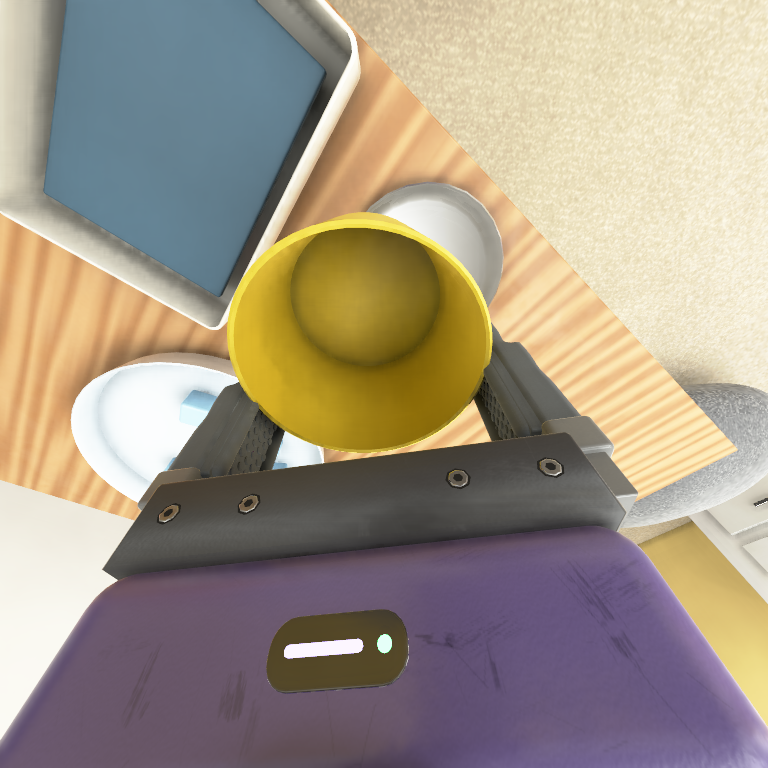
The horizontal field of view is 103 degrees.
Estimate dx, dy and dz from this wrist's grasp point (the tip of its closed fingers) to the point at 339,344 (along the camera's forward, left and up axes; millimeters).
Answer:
(17, 20, 9)

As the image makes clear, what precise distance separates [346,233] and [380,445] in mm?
96

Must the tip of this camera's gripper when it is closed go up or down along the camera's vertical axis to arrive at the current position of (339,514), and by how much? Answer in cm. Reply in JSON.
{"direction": "down", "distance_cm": 3.8}

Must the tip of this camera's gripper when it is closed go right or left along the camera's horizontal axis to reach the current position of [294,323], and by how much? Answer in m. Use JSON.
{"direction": "left", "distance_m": 0.041}

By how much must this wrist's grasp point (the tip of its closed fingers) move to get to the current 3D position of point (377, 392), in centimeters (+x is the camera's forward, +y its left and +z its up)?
(0.7, -0.2, -1.8)

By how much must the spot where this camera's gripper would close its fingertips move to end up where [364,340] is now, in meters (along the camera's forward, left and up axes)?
(0.016, 0.006, 0.011)

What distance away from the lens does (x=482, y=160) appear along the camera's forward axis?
849 mm

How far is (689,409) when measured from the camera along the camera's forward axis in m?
0.39

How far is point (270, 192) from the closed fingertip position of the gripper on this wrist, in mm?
169

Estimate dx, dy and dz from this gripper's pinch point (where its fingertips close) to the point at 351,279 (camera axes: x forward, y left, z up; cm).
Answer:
(-0.3, 1.1, 3.8)

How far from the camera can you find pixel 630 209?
0.93 metres

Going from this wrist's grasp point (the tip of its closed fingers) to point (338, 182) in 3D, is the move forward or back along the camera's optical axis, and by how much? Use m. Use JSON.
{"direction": "forward", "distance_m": 0.093}

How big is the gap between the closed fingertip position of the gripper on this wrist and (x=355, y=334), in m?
0.02

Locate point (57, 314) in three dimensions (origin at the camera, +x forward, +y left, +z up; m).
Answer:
(0.304, 0.325, 0.069)

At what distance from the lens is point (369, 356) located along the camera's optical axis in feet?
0.57

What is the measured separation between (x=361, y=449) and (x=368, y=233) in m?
0.10

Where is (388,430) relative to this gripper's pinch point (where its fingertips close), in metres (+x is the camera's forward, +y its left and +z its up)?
(-0.014, -0.007, -0.034)

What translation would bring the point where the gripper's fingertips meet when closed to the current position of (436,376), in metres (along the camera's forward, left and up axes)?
(-0.009, -0.030, -0.010)

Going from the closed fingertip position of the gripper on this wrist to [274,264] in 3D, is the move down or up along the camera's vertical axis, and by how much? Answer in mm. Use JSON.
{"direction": "up", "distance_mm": 27}

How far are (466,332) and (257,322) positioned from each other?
0.08 meters
